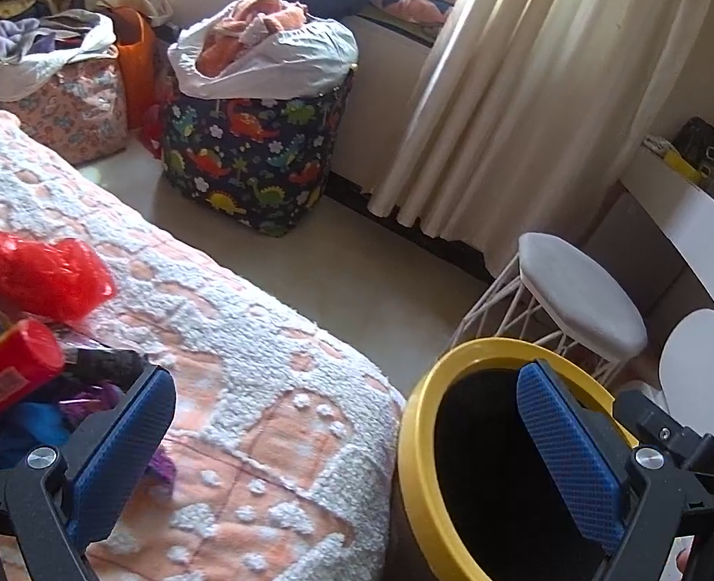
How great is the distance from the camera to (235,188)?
1.078 metres

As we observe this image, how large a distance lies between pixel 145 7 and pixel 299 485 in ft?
5.341

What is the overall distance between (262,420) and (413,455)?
0.092m

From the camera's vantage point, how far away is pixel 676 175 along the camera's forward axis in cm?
80.3

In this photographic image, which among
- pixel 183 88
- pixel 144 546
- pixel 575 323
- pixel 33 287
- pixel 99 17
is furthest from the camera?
pixel 99 17

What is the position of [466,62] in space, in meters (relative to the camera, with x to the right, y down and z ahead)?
(0.302, -0.605, 0.987)

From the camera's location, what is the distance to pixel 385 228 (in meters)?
1.470

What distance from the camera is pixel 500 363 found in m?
0.355

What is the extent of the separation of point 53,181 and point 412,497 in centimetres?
36.8

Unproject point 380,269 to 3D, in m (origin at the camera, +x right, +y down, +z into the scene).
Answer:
(0.073, -0.065, 1.300)

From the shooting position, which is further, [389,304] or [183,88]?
[389,304]

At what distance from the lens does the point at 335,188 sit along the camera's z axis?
4.714ft

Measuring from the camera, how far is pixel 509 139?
3.669ft

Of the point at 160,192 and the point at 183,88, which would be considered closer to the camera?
the point at 183,88

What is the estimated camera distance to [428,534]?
202mm

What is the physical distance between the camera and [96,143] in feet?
3.557

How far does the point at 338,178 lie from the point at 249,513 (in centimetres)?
132.1

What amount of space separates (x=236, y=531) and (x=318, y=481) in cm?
6.0

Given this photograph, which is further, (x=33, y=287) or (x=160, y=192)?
(x=160, y=192)

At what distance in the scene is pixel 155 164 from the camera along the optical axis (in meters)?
1.238

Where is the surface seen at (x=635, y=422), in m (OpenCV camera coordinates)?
(0.134, 0.066, 0.164)

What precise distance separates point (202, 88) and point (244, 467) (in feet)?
2.981

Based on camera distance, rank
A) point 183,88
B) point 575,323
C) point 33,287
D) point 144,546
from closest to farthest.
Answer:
point 144,546 → point 33,287 → point 575,323 → point 183,88
